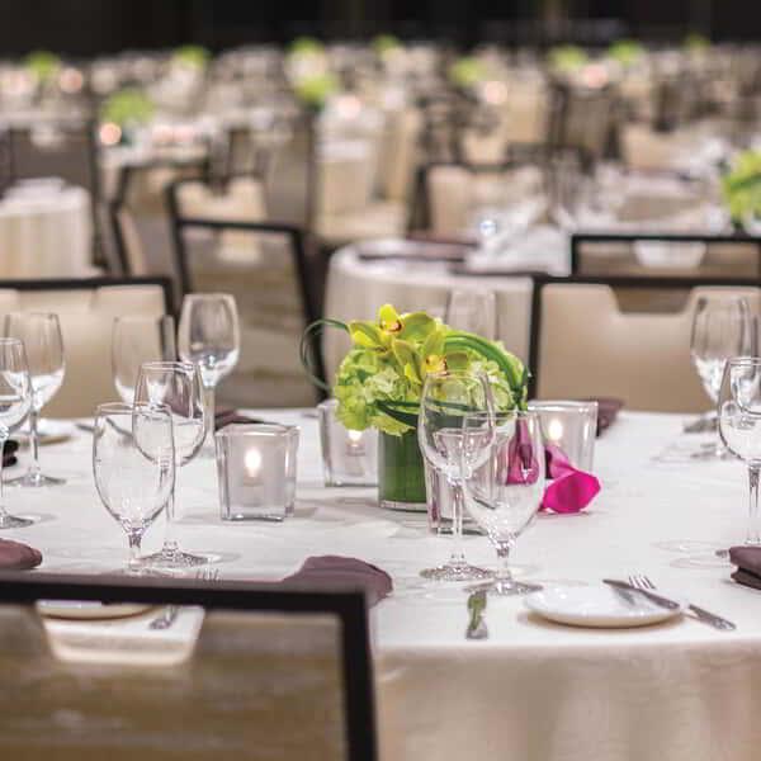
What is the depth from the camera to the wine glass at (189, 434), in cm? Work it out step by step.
Opposite edges: (167, 361), (178, 567)
Actual span across the view ≈ 28.4 cm
Span in pixels = sqrt((178 - 167)^2 + (567 - 361)^2) = 206 px
Focal length ≈ 2810 px
Depth = focal length * actual span / span in pixels = 2810 * 28.4 / 206 = 387.4 cm
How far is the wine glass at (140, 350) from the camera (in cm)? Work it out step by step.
Opposite edges: (131, 315), (131, 403)
Actual span across the view ≈ 14.6 cm
Span in pixels = 403 - 315 = 88 px
Depth = focal length * actual span / span in pixels = 2810 * 14.6 / 88 = 466.2 cm
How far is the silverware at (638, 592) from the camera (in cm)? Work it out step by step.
Opposite edges: (605, 578), (680, 608)
Actual span across the view ≈ 9.3 cm
Span in pixels = sqrt((680 - 605)^2 + (608 - 578)^2) = 81 px
Depth = focal length * actual span / span in pixels = 2810 * 9.3 / 81 = 322.6 cm
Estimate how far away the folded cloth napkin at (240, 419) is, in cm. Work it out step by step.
Opposite edges: (213, 428), (261, 420)
Actual span across the view ≈ 8.3 cm
Span in pixels = sqrt((261 - 213)^2 + (428 - 420)^2) = 49 px
Depth = focal length * actual span / span in pixels = 2810 * 8.3 / 49 = 476.0 cm
